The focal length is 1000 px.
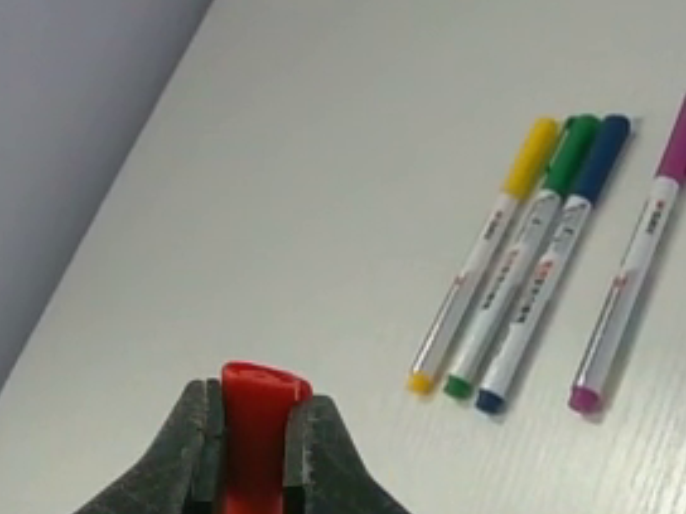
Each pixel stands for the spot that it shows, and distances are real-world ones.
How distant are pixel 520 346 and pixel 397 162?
170mm

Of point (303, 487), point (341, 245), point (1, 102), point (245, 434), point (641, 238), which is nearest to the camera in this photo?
point (303, 487)

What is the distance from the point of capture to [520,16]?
21.06 inches

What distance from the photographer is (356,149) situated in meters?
0.576

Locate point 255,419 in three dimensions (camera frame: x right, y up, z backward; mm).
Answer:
(-13, -24, -144)

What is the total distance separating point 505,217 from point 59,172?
49.6cm

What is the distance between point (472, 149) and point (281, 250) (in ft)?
0.442

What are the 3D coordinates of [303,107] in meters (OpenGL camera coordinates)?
(-0.026, 0.097, -0.650)

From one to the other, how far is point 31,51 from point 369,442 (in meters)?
0.529

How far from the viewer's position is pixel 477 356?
41.7 cm

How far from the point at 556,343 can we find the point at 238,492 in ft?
0.893

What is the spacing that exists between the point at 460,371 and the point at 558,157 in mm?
106

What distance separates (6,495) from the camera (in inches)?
25.45

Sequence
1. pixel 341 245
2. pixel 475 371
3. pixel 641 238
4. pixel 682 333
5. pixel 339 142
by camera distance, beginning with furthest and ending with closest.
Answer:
pixel 339 142
pixel 341 245
pixel 475 371
pixel 641 238
pixel 682 333

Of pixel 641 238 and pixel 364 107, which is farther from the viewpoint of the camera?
pixel 364 107

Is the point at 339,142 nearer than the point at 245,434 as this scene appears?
No

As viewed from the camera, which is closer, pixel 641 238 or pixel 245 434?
pixel 245 434

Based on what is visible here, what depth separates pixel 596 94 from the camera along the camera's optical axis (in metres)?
0.462

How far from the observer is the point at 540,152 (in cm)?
45.7

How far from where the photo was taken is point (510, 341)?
0.404 m

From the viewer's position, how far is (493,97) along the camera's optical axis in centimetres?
51.5

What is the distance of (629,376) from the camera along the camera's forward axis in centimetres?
36.6

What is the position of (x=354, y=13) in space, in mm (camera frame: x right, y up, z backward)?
(7, 162, -669)
